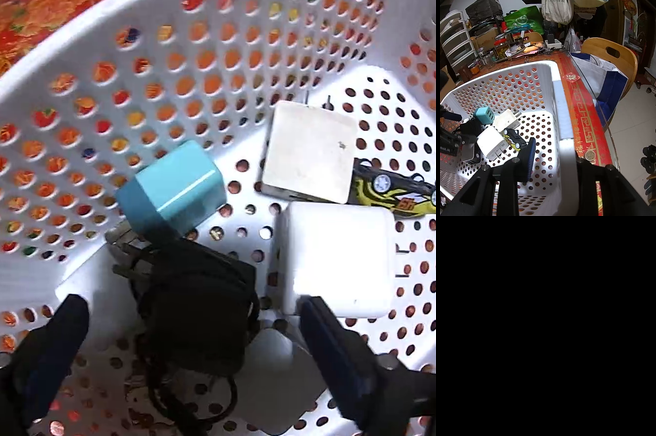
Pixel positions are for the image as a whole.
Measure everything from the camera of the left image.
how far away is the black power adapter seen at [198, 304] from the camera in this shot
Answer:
133 millimetres
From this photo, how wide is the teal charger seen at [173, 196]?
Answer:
53 millimetres
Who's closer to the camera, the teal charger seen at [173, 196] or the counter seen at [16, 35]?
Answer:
The teal charger
